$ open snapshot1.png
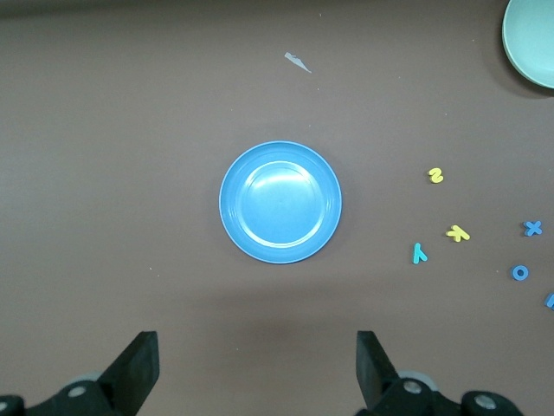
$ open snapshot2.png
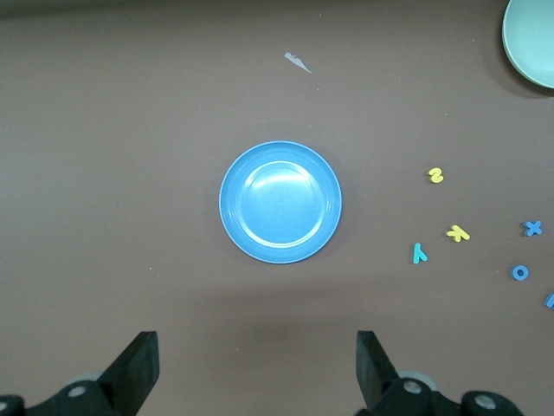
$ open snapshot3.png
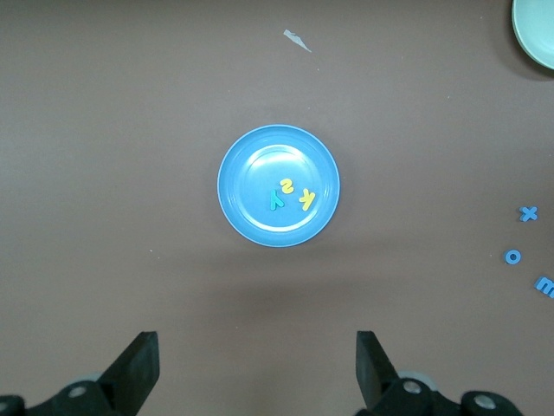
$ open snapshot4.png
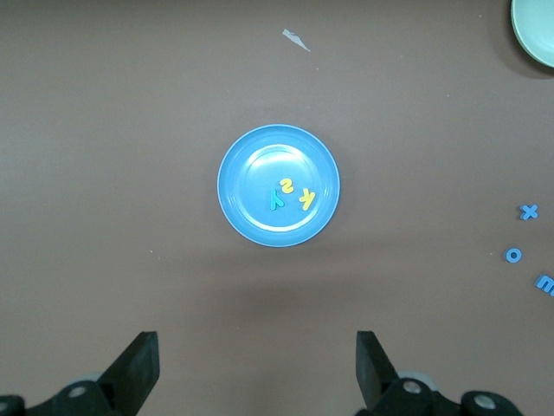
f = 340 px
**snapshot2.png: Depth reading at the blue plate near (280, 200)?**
556 millimetres

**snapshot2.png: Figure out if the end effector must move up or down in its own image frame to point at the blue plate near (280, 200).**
up

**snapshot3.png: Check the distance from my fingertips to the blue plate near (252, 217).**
404 millimetres

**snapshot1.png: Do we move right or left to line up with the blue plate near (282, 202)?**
right

